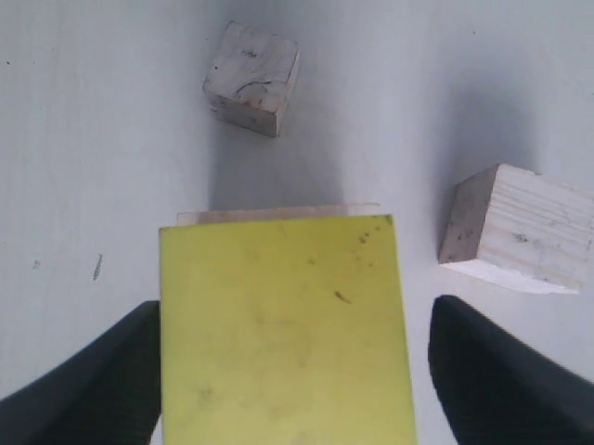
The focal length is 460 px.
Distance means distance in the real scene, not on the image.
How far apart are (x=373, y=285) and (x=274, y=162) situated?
0.16 m

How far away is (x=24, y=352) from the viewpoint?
0.781ft

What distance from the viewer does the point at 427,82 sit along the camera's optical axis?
274 millimetres

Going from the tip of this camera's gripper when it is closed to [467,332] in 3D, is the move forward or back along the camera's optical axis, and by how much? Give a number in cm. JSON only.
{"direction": "back", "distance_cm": 2.4}

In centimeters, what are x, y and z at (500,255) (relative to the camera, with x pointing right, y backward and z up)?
(9.2, -20.8, -2.3)

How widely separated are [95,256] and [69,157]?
5.8 centimetres

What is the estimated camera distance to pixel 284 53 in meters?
0.23

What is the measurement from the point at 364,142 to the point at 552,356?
0.511ft

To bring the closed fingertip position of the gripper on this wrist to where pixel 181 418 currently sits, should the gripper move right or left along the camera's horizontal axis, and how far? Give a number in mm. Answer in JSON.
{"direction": "left", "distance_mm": 28}

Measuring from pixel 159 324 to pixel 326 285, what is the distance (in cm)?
4.1

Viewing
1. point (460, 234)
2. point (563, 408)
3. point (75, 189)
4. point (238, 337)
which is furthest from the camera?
point (75, 189)

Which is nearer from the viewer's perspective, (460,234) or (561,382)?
(561,382)

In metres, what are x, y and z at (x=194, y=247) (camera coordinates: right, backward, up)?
(-0.025, -0.114, -0.011)

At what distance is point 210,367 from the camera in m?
0.11

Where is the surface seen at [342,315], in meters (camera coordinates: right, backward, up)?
(0.011, -0.112, -0.027)

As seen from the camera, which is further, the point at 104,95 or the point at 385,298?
the point at 104,95

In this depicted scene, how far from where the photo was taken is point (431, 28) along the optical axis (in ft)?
0.92

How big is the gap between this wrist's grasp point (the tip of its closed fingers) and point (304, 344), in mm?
10

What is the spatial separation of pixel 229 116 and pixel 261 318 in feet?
0.53

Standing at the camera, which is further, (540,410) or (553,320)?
(553,320)

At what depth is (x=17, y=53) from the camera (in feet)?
0.88

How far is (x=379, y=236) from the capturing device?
11.6 centimetres

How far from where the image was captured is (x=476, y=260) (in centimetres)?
21.0

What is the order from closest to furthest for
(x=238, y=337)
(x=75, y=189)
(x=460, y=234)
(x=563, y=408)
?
(x=563, y=408) → (x=238, y=337) → (x=460, y=234) → (x=75, y=189)

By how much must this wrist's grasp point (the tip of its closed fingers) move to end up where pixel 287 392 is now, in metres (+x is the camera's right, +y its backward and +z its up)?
(-0.004, 0.012, -0.011)

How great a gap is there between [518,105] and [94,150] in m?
0.25

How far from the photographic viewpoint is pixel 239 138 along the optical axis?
0.26 metres
